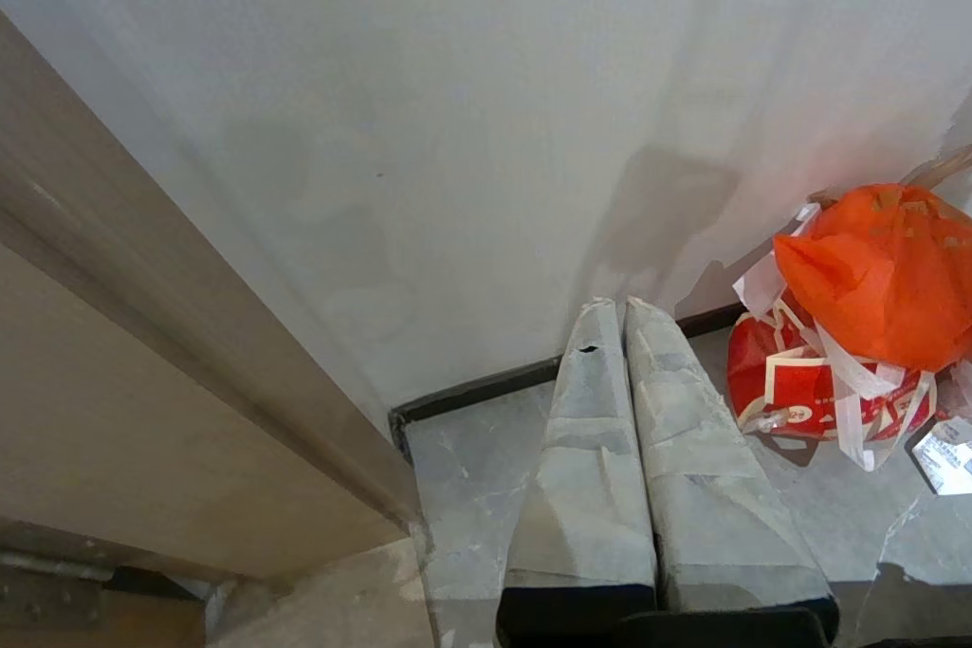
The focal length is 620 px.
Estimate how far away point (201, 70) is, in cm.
36.2
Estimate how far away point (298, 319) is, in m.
0.592
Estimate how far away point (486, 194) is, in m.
0.527
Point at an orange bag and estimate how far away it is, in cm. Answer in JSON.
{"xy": [891, 271], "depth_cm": 56.1}
